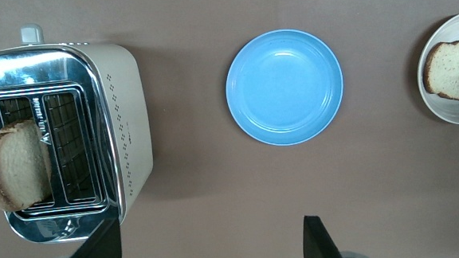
> If the gripper's shell got scuffed by the toaster, which side, left or right in the camera's view, would the scuff least likely be on?
[A] right [B] left
A
> Panning which way, right or left, would bring the toaster through the centre of the view before it exits?
[A] right [B] left
B
